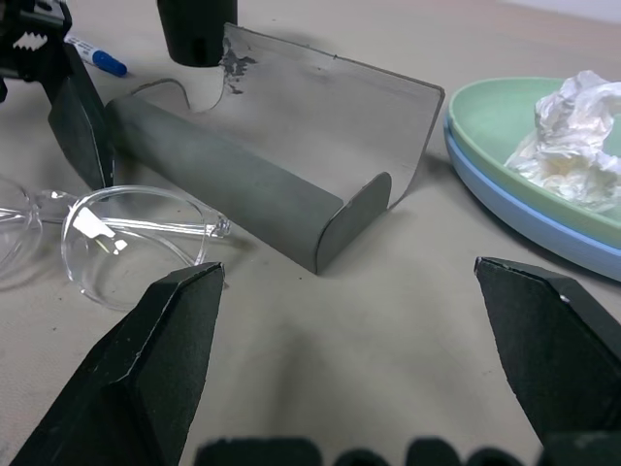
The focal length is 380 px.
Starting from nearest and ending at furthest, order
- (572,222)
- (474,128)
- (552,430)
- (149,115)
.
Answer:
(552,430), (572,222), (149,115), (474,128)

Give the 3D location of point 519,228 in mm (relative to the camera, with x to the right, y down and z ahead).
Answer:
(92, -3, 164)

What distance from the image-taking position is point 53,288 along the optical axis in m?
0.143

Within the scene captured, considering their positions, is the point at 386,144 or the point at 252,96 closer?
the point at 386,144

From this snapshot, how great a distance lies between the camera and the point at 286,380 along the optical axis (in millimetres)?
122

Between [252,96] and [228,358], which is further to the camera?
[252,96]

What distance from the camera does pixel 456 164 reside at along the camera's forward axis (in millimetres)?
186

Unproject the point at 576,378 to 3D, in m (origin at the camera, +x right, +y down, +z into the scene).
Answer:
(0.047, 0.025, 0.065)

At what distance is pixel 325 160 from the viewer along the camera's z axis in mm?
211

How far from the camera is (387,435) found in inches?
4.36

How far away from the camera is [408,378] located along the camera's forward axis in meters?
0.124

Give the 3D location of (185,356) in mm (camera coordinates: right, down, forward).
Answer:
(-24, 24, 76)

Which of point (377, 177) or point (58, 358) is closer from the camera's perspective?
point (58, 358)

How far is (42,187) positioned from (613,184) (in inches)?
9.77

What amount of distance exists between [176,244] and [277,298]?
52 mm

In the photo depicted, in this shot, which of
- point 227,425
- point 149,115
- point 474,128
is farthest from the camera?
point 474,128

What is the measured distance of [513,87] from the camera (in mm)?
241

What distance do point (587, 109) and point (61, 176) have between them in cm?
23.7

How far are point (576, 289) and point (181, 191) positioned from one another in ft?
0.534

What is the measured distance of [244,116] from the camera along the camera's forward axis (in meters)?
0.246

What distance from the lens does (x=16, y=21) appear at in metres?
0.150

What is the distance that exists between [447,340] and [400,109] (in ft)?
0.369

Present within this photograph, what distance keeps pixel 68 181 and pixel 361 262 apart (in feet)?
0.496
